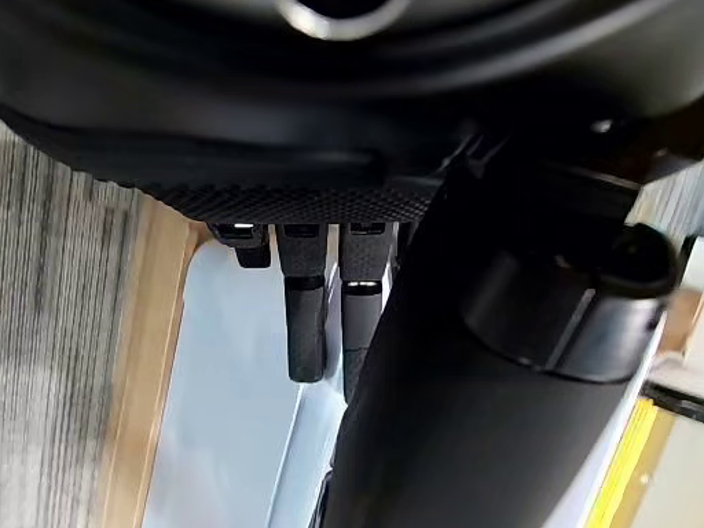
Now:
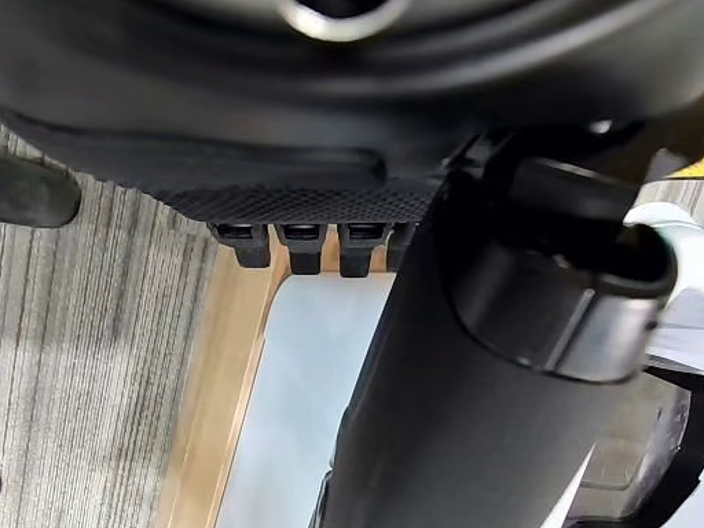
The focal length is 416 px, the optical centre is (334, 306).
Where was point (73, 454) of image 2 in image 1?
[6, 428]
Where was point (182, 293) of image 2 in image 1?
[105, 266]
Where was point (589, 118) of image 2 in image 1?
on the gripper
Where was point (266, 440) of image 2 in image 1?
[185, 396]
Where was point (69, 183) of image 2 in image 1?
out of view
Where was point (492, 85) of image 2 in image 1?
on the gripper
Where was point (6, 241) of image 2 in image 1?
out of view
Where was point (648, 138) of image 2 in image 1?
on the gripper
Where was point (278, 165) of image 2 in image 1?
on the gripper
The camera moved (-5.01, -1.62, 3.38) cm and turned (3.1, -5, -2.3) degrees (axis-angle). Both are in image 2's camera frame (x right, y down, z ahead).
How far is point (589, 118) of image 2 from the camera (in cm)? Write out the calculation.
Same point in image 1: it moves with the camera, so can't triangulate
Depth by eye: about 5.2 cm
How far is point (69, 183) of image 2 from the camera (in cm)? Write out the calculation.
Same point in image 1: out of view, so can't triangulate
Depth by eye: about 44.8 cm
